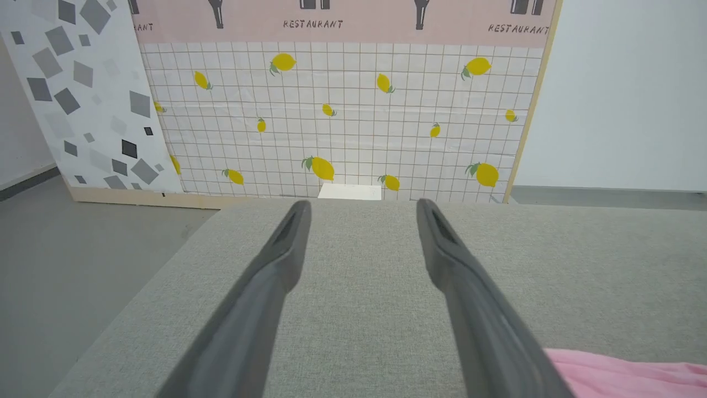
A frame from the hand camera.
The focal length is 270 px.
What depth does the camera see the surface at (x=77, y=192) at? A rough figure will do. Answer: 106 cm.
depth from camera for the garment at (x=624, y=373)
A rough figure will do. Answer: 21 cm.
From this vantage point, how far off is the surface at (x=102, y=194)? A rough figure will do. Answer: 106 cm.
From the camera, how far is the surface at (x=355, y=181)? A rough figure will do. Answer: 94 cm.
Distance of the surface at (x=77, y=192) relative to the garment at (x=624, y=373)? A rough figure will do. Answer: 158 cm.
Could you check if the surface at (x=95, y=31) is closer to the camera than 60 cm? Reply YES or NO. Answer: NO.
